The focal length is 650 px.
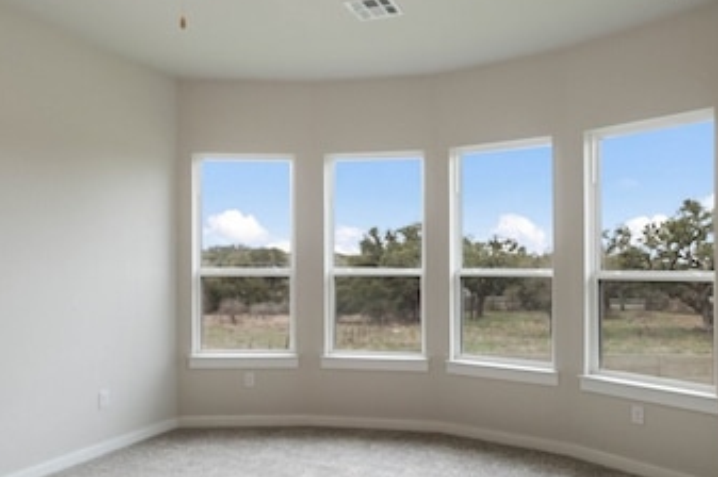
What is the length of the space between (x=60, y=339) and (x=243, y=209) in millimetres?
1742

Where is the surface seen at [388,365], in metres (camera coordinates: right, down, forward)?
(0.25, 1.00, 5.11)

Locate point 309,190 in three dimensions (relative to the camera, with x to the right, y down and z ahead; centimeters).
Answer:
(-38, -38, 531)

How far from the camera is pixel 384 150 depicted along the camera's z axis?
5.18 meters

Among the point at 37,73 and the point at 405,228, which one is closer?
the point at 37,73

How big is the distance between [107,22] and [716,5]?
3.59 meters

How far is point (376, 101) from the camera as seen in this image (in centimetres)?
520

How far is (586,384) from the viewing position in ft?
13.6

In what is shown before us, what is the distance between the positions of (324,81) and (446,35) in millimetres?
1410

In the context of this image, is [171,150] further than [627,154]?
Yes

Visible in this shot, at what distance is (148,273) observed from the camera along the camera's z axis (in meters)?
5.06

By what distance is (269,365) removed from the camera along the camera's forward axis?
5.25m

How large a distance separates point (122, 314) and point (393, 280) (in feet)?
6.66

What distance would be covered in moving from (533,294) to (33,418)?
336 centimetres

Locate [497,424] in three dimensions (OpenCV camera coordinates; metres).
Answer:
(1.02, 1.37, 4.66)

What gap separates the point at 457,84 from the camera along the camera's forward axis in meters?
4.94

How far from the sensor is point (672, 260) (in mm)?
3855

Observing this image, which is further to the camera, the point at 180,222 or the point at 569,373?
the point at 180,222

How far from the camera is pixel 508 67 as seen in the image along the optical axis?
15.3 ft

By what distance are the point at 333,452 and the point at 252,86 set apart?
2.92m

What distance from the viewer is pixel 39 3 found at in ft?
12.8
